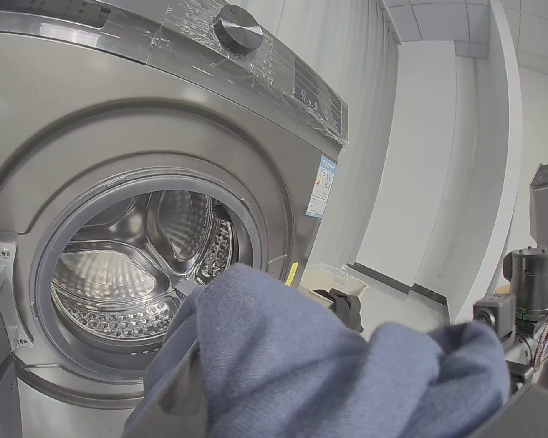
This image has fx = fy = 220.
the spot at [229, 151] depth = 254 millimeters
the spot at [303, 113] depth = 308 millimeters
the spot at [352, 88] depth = 1469 millimeters
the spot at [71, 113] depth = 119 millimeters
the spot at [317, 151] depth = 370 millimeters
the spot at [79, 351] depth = 175 millimeters
